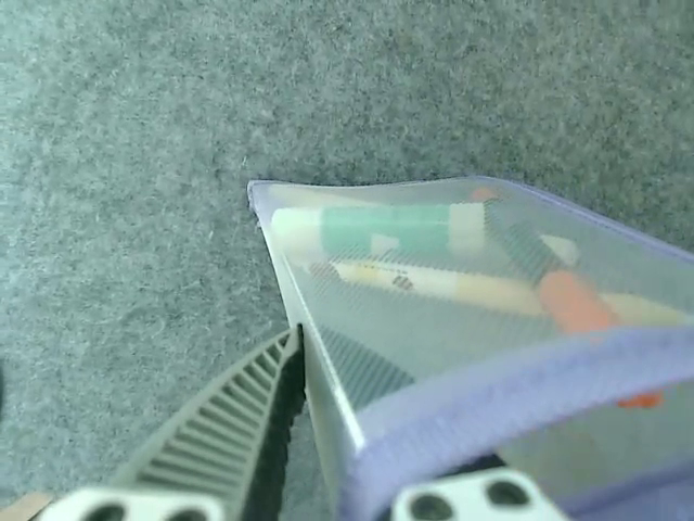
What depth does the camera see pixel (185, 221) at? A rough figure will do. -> 25 centimeters
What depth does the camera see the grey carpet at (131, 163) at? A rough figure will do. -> 24 centimeters
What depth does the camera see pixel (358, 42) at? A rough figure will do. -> 27 centimeters
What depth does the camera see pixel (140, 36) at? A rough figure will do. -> 24 centimeters
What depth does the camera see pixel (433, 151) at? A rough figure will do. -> 29 centimeters
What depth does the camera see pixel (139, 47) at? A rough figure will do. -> 24 centimeters
